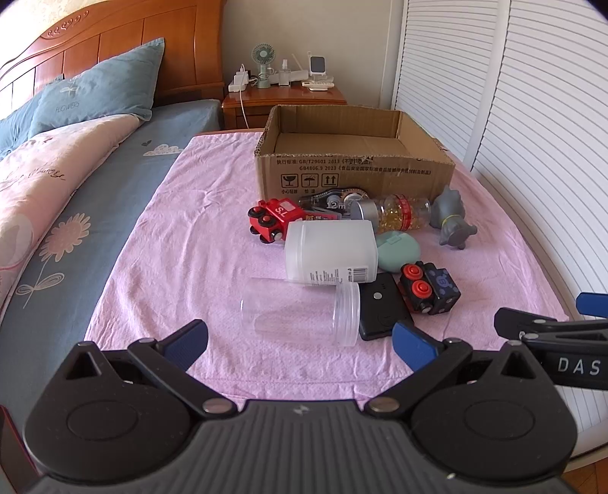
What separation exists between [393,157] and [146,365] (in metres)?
0.32

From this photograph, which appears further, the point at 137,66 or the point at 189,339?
the point at 137,66

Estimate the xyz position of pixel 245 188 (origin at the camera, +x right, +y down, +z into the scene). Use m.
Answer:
(-0.080, -0.097, 0.398)

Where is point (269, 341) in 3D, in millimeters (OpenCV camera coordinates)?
(-26, 74, 234)

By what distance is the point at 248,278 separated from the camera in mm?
284

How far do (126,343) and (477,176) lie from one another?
0.86 metres

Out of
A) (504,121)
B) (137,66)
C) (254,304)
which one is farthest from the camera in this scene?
(137,66)

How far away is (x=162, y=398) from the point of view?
2.26 inches

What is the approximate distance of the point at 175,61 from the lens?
0.91 meters

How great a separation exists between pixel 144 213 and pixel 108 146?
1.820ft

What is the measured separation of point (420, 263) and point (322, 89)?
104.0 centimetres

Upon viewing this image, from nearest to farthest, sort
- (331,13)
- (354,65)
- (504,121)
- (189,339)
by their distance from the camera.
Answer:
1. (189,339)
2. (504,121)
3. (331,13)
4. (354,65)

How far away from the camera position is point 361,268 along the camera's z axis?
24.3cm

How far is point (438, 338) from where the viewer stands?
0.23 metres

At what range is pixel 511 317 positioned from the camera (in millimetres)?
127

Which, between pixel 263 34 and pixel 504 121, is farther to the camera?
pixel 263 34

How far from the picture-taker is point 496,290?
0.27 m

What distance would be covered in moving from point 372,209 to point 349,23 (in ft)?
4.17

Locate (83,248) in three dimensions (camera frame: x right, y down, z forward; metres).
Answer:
(-0.410, -0.012, 0.420)

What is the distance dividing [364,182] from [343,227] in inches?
3.81

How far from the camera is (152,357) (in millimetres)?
80

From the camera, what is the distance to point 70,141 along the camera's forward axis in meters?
0.56

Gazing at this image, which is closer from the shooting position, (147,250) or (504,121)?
(147,250)
